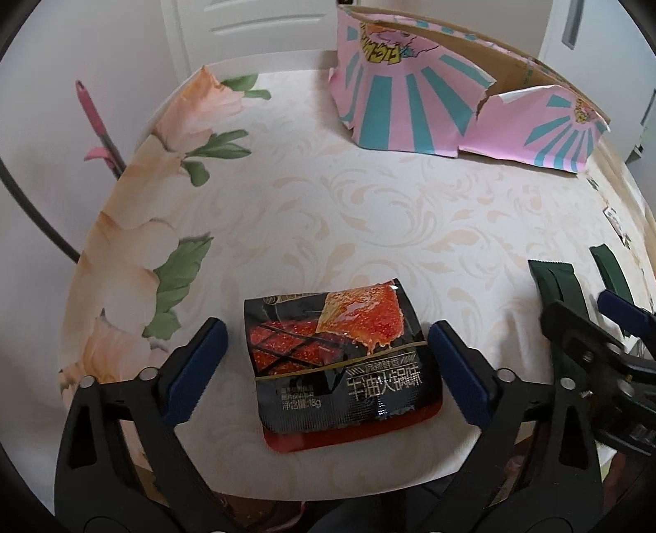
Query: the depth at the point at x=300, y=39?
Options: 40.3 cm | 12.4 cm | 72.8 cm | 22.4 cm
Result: 72.8 cm
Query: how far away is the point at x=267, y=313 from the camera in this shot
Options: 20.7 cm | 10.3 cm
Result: 10.3 cm
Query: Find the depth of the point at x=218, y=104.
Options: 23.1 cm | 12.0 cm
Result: 23.1 cm
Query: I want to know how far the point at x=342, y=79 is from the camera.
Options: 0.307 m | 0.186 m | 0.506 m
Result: 0.186 m
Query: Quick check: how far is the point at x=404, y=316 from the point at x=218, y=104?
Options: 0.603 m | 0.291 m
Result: 0.291 m
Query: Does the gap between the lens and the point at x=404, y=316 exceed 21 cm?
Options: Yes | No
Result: No
